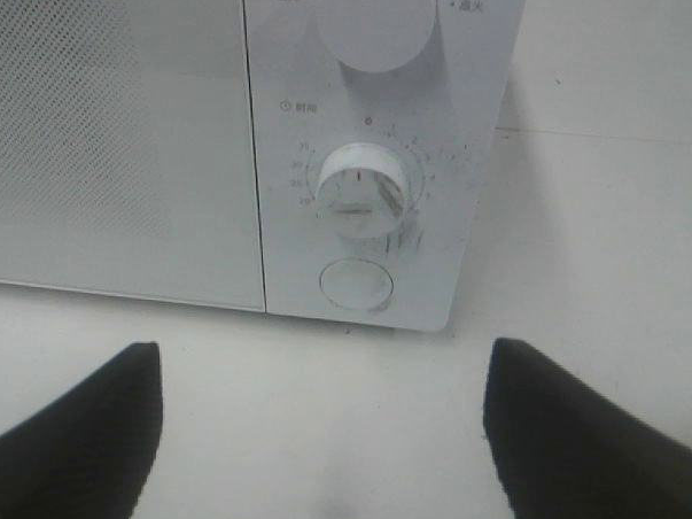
- Starting a slow downward pan at the top of the picture, which would a viewer see before the other: the round white door button near 357,284 or the white timer knob?
[a] the round white door button [b] the white timer knob
- b
- Scanning the photo from top to bottom, which of the white timer knob or the round white door button near 357,284 would you reach last?
[a] the round white door button [b] the white timer knob
- a
